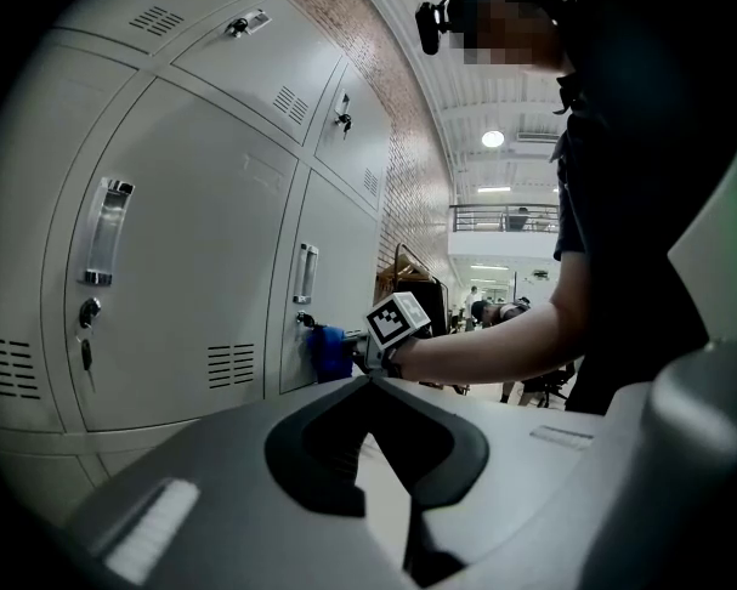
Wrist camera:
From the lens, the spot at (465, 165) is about 152.5 inches away.
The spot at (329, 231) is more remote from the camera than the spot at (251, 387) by 4.8 inches.
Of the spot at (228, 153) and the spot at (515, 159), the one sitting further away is the spot at (515, 159).
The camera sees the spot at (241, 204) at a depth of 8.0 inches.
